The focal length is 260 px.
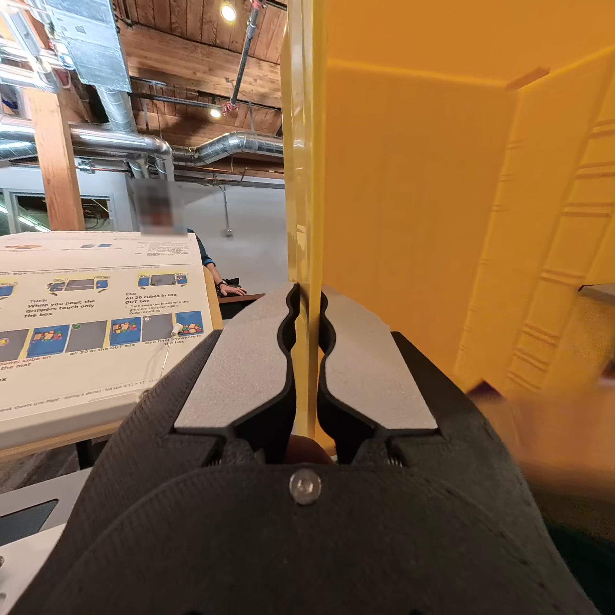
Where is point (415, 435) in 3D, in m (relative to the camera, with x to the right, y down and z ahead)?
(0.026, 0.031, 0.062)

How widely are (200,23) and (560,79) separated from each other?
136.91 inches

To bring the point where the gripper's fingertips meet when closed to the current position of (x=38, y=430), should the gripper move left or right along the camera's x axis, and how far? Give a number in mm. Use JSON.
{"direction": "left", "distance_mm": 206}

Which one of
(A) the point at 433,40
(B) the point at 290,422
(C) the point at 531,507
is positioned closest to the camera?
(C) the point at 531,507

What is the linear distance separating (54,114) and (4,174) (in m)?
1.589

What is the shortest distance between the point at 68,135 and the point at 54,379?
2987 mm

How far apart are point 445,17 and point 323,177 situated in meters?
0.144

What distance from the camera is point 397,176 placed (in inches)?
7.28

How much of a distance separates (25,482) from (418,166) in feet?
8.039

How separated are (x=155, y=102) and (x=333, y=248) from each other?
4327 mm

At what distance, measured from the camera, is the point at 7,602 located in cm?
22.8

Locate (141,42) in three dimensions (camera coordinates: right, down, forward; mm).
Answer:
(-1484, -2372, 2306)

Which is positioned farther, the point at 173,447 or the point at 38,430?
the point at 38,430

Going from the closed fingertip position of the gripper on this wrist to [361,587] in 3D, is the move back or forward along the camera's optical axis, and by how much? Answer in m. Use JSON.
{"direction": "back", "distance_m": 0.105}

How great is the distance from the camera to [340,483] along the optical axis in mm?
49

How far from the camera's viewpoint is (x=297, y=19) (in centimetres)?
9.4

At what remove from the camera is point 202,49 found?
2.525m

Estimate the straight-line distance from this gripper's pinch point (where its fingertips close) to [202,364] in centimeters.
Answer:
7.6

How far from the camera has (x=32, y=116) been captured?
197.4 centimetres

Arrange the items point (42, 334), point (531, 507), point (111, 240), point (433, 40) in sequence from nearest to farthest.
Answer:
point (531, 507) < point (433, 40) < point (42, 334) < point (111, 240)

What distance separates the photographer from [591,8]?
140 millimetres

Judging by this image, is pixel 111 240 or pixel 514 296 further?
pixel 111 240

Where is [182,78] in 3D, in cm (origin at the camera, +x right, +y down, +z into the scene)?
(-119.8, -220.1, 247.8)

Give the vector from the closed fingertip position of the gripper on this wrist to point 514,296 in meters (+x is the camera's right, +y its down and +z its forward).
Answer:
(0.169, 0.001, 0.067)

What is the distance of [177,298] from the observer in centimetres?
33.3

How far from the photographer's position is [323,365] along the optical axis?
3.09 inches
